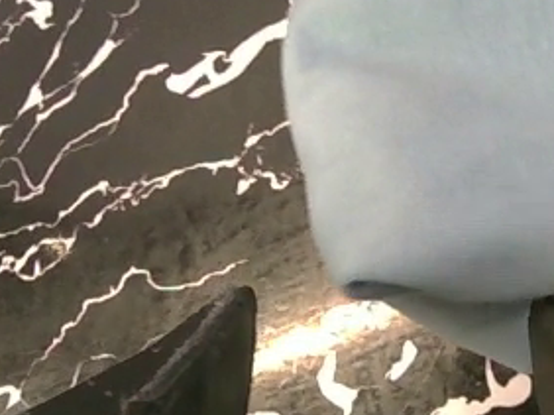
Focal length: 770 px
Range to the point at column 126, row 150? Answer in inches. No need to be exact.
10 in.
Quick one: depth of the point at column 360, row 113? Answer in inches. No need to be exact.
6 in.
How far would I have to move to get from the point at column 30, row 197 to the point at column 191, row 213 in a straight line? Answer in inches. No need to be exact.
3 in.
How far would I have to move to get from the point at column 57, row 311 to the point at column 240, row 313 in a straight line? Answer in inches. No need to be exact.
6 in.
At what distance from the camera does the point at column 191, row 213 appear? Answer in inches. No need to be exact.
10 in.
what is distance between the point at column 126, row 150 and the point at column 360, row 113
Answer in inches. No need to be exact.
5 in.
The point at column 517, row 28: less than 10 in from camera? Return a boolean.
True
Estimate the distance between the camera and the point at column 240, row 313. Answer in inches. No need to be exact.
5 in.
